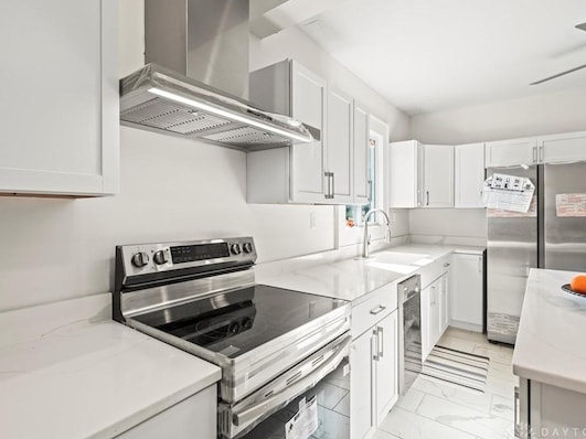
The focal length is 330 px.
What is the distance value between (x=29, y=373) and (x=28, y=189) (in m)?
0.48

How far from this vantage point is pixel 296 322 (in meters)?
1.23

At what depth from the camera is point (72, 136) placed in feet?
2.82

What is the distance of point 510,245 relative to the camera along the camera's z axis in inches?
131

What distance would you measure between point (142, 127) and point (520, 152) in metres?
3.98

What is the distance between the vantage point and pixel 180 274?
143cm

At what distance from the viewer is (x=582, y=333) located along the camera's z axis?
1083 millimetres

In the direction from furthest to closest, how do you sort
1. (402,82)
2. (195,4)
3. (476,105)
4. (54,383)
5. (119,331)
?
(476,105) > (402,82) > (195,4) > (119,331) > (54,383)

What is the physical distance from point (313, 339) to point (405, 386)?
1441mm

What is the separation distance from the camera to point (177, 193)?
1553mm

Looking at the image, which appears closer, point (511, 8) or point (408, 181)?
point (511, 8)

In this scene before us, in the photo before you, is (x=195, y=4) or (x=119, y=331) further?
(x=195, y=4)

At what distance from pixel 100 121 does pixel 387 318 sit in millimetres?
1819

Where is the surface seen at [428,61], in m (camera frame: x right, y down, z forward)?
(1.22, -1.44, 3.04)

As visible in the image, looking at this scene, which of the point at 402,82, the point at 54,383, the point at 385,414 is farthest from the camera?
the point at 402,82

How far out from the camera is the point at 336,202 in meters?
2.16

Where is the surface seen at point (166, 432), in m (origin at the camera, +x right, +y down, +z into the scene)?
(-0.30, 0.50, 0.76)

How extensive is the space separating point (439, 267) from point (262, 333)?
271cm

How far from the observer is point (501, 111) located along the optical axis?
4.19 m

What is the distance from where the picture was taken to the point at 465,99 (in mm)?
4095

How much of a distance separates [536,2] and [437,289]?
2.34 m

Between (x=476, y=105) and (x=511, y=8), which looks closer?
(x=511, y=8)

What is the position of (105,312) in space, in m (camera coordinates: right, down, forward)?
(-0.74, 0.37, 1.23)
